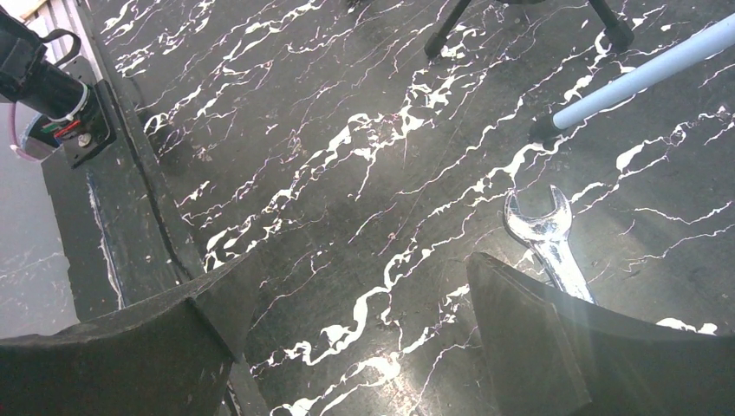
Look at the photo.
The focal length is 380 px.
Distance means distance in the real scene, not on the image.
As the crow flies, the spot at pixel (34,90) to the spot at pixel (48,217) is 15.5 centimeters.
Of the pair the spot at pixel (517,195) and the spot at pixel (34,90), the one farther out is the spot at pixel (34,90).
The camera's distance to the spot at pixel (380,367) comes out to 28.2 centimeters.
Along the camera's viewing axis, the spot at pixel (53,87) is 46.4 centimeters out.
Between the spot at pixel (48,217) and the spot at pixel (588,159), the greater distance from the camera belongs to the spot at pixel (48,217).
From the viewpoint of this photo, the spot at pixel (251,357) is 31.6 centimeters away.
